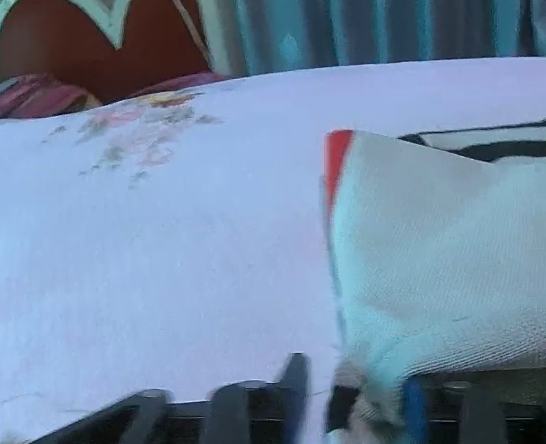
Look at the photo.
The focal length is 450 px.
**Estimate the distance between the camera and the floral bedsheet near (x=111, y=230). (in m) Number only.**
0.289

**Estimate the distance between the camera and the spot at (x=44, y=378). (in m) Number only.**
0.195

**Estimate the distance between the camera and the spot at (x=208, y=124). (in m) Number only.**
0.399

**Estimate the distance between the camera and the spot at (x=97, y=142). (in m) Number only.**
0.420

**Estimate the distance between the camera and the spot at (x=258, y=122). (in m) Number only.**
0.378

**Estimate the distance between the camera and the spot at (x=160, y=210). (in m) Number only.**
0.296

